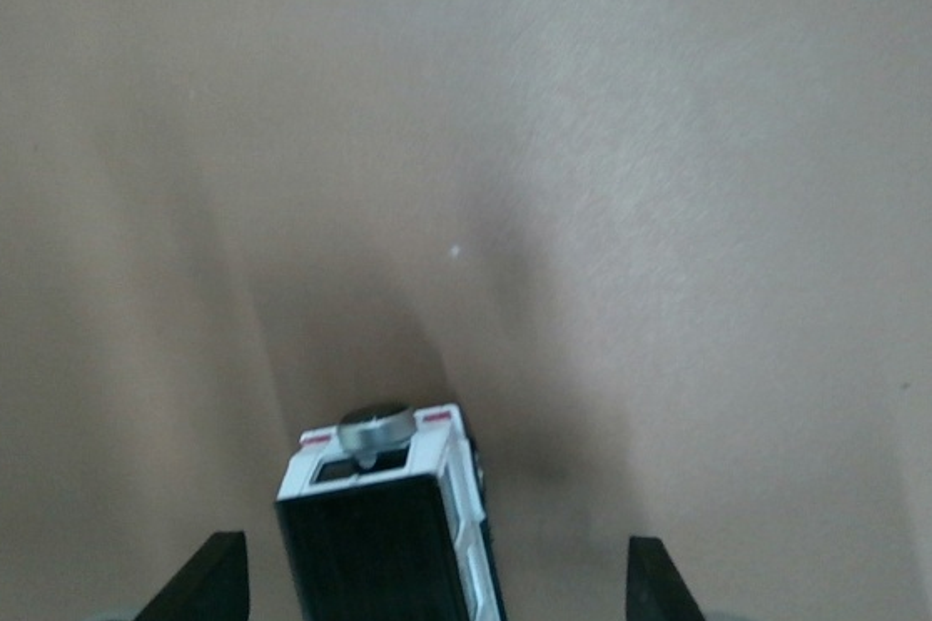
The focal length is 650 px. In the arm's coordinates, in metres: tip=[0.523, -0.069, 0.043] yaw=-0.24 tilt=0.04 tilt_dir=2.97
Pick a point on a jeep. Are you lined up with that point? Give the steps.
Jeep: pixel (393, 560)
Going straight down, the gripper lands at: (444, 550)
Gap right in the picture ≈ -0.014 m
Gap up in the picture ≈ -0.002 m
Picture right, in the arm's axes = (cos(yaw), sin(yaw)) = (cos(-0.24), sin(-0.24)) = (0.971, -0.238)
Picture up, in the arm's axes = (-sin(yaw), cos(yaw)) = (0.238, 0.971)
Move = gap right · picture right + gap up · picture up = -0.014 · (0.971, -0.238) + (-0.002) · (0.238, 0.971) = (-0.014, 0.001) m
Goal = tip + move = (0.523, -0.069) + (-0.014, 0.001) = (0.509, -0.068) m
Distance to move = √((-0.014)² + 0.001²) = 0.014 m
Lined up (within 0.02 m)? 0.014 < 0.02, so yes
